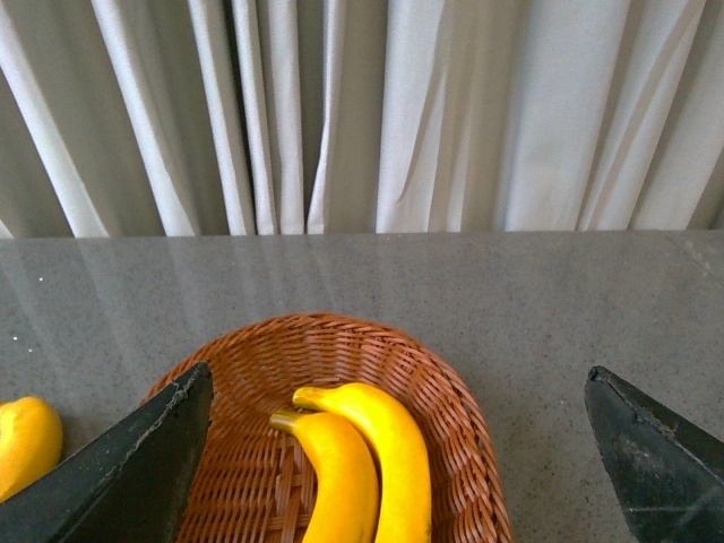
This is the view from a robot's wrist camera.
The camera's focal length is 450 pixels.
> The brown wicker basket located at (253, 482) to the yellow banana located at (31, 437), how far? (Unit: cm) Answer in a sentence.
The real-world distance between the brown wicker basket located at (253, 482) and the yellow banana located at (31, 437) is approximately 16.8 centimeters.
